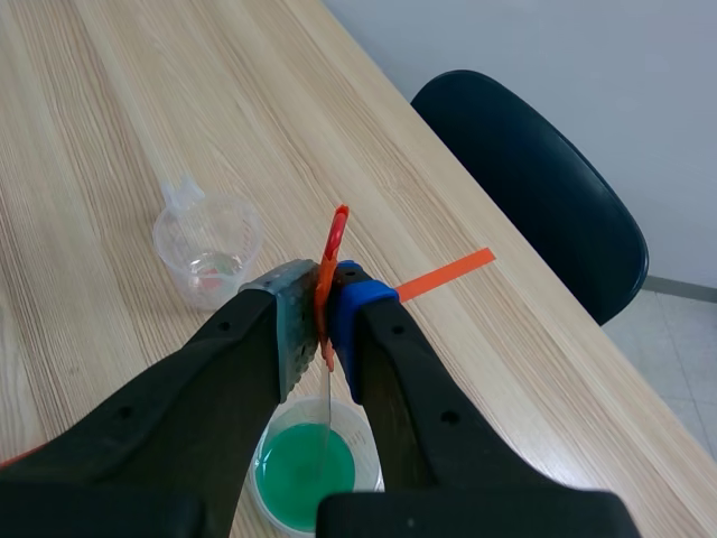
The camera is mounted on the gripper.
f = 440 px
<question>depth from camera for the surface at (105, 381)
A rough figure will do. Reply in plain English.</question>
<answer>38 centimetres or so.</answer>
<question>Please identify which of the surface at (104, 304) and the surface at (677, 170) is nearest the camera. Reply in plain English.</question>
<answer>It looks like the surface at (104, 304) is nearer.</answer>
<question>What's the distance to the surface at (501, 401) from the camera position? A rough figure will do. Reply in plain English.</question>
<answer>45 centimetres, roughly.</answer>
